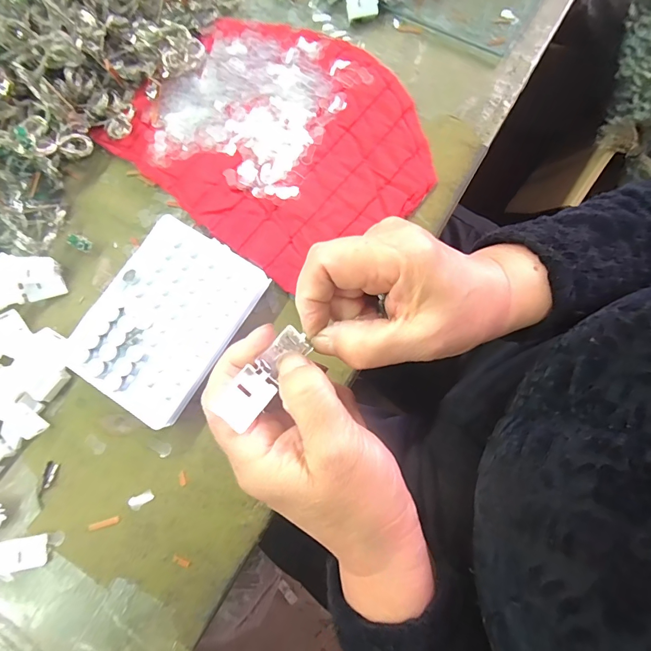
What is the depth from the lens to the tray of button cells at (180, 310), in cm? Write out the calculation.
Edge pixels: (217, 240), (108, 398)
Real size parallel to the image plane ≈ 14.2 cm
Size in pixels = √((217 - 108)² + (398 - 240)²) = 192 px
Focal length ≈ 390 px
Depth = focal length × real size / size in pixels = 390 × 14.2 / 192 = 28.8 cm
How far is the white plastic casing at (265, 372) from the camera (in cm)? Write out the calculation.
Edge pixels: (304, 333), (227, 424)
Real size parallel to the image plane ≈ 5.7 cm
Size in pixels = √((304 - 227)² + (424 - 333)²) = 119 px
Depth = focal length × real size / size in pixels = 390 × 5.7 / 119 = 18.7 cm
